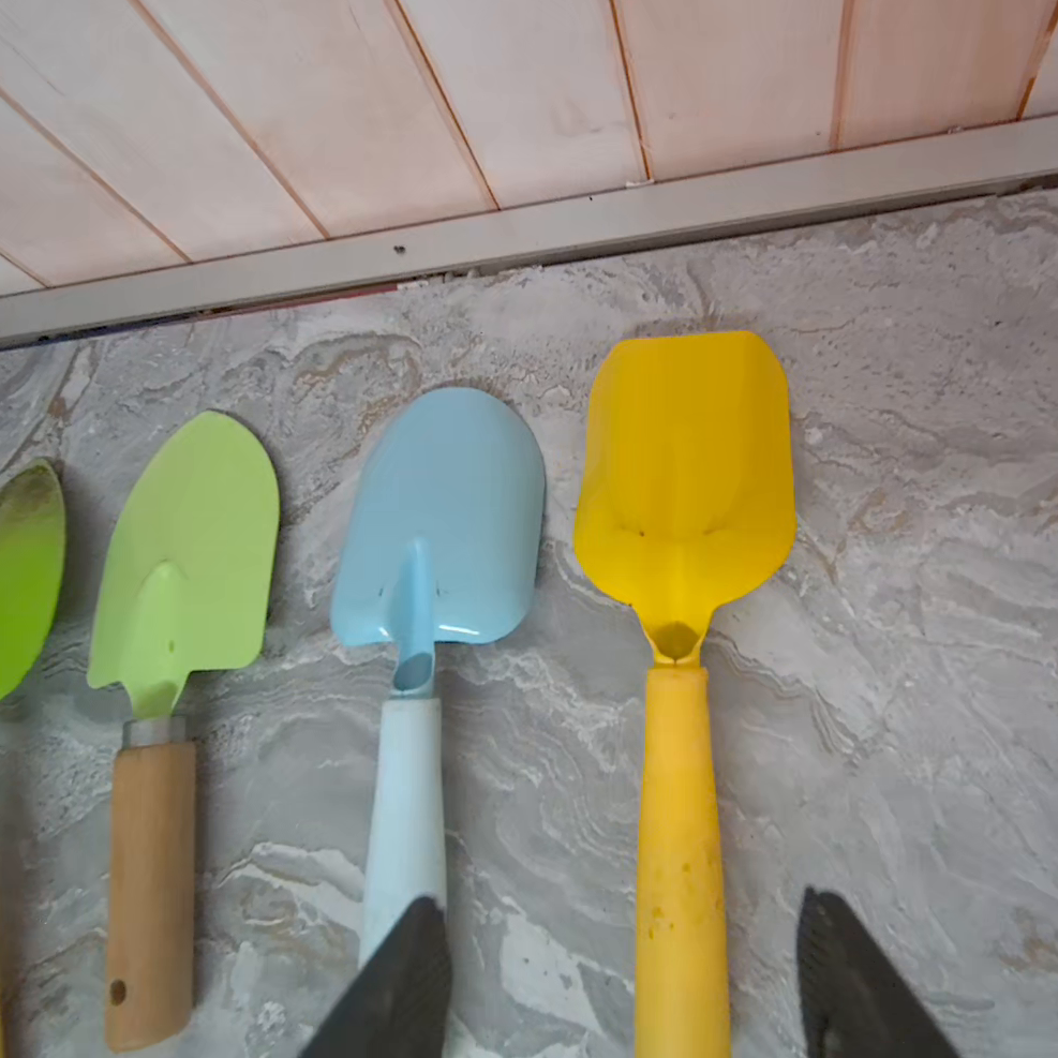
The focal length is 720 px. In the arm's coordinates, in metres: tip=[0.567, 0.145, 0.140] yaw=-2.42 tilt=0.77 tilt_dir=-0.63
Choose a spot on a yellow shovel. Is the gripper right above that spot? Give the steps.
Yellow shovel: at (685, 474)
Spot straight below the gripper: (710, 851)
Error right in the image ≈ -0.005 m
Error up in the image ≈ 0.093 m
Image right, in the arm's axes = (cos(yaw), sin(yaw)) = (cos(-2.42), sin(-2.42)) = (-0.751, -0.661)
Image up, in the arm's axes = (-sin(yaw), cos(yaw)) = (0.661, -0.751)
Move = error right · image right + error up · image up = -0.005 · (-0.751, -0.661) + 0.093 · (0.661, -0.751) = (0.065, -0.067) m
New position = tip + move = (0.567, 0.145) + (0.065, -0.067) = (0.632, 0.078) m
Distance to move = √(0.065² + (-0.067)²) = 0.093 m
Lined up (within 0.02 m)? 0.093 ≥ 0.02, so no
